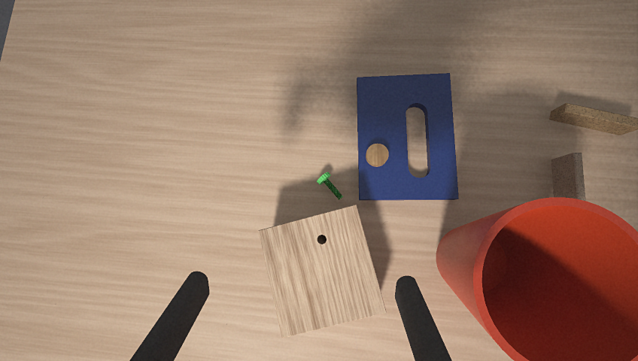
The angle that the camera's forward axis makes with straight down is 10 deg.
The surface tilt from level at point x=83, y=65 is 0 deg.
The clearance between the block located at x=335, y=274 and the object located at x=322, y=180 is 1.0 cm.
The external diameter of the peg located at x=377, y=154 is 2.0 cm.
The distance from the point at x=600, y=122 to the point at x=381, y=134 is 18.7 cm.
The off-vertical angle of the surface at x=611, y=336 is 7 deg.
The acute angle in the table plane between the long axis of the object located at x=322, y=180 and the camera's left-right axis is 50 deg.
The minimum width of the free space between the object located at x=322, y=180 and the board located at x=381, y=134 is 1.5 cm.
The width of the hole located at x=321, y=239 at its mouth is 0.7 cm.
